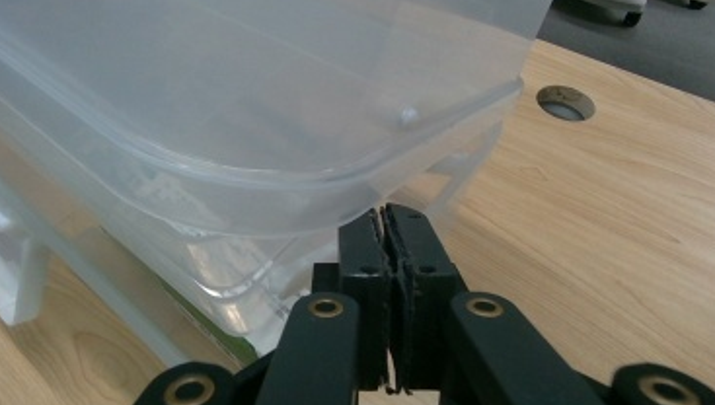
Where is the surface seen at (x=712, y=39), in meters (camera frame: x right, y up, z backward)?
(1.275, 0.586, -1.580)

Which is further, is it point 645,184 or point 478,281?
point 645,184

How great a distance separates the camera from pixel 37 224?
0.168 metres

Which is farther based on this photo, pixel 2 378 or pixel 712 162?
pixel 712 162

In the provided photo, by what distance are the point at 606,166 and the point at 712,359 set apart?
0.487 feet

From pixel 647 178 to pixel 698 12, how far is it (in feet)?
6.256

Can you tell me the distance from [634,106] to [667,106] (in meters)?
0.030

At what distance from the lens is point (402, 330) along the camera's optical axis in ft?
0.270

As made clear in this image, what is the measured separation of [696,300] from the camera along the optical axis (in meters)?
0.265

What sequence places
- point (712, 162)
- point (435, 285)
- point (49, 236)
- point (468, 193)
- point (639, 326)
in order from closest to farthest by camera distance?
1. point (435, 285)
2. point (49, 236)
3. point (639, 326)
4. point (468, 193)
5. point (712, 162)

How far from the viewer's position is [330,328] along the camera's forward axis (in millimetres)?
66

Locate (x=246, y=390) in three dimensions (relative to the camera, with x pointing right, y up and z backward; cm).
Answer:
(-1.6, -2.8, -6.1)

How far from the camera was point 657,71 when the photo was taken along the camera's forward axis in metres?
1.447

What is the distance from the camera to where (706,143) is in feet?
1.167

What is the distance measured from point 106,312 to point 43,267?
2.82 inches

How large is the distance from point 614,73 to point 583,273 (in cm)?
24.2

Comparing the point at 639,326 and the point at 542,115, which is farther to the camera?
the point at 542,115

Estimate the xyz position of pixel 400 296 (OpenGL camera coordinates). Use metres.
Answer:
(0.008, -0.019, -0.084)

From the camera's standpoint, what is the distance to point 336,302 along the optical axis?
0.240ft

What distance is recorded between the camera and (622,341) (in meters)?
0.245

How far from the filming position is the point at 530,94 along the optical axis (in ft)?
1.272

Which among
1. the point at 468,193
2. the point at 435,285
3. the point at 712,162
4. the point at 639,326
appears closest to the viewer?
the point at 435,285

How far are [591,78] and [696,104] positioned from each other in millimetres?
89
